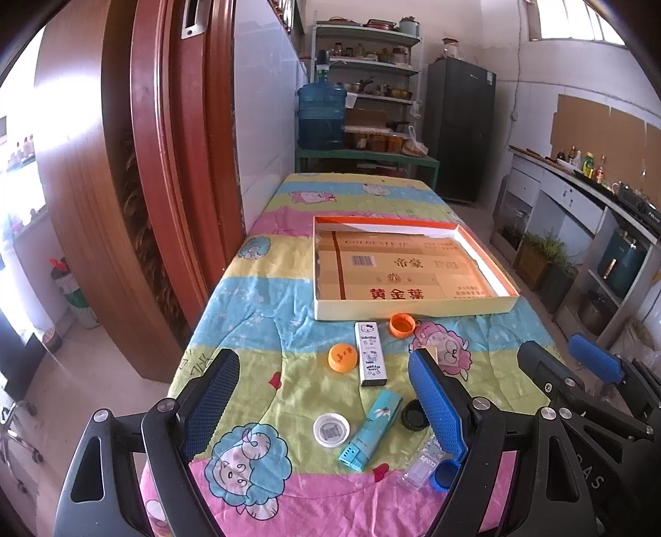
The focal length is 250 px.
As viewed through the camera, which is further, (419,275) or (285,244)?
(285,244)

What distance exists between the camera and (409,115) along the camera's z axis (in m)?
1.982

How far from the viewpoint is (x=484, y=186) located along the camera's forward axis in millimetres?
2135

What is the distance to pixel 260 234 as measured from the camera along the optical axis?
0.463 m

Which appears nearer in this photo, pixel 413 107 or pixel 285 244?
pixel 285 244

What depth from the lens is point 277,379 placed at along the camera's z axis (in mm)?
236

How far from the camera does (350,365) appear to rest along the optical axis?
245mm

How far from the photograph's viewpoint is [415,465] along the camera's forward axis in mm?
155

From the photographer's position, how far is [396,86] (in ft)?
6.327

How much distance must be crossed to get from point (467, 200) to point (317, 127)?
183.6 cm

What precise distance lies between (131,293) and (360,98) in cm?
247.8

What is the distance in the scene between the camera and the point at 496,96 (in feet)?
5.191

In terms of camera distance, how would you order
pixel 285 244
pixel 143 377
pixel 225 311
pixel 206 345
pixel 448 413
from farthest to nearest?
pixel 143 377 → pixel 285 244 → pixel 225 311 → pixel 206 345 → pixel 448 413

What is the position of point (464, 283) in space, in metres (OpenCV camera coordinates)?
(0.221, 0.000, 0.362)

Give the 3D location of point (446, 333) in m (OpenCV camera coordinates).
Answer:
(0.148, 0.061, 0.286)

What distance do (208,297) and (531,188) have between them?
67.58 inches

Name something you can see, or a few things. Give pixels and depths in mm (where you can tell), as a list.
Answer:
- blue cap [444, 475]: 152 mm
- shallow orange-rimmed box [417, 308]: 293 mm
- white Hello Kitty lighter [371, 354]: 252 mm
- water jug [321, 116]
- orange lid [343, 356]: 249 mm
- teal lighter [371, 432]: 186 mm

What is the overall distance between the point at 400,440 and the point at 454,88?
8.294 ft
